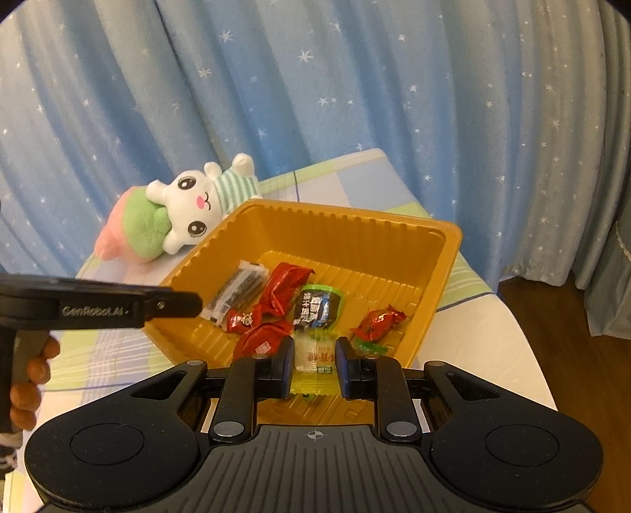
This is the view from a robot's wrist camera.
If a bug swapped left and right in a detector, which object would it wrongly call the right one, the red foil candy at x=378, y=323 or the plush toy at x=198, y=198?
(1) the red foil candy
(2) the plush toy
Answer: 2
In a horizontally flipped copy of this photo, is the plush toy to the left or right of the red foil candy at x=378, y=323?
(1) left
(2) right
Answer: 2
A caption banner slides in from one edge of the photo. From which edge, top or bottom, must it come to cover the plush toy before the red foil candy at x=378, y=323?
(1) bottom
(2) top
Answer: 2
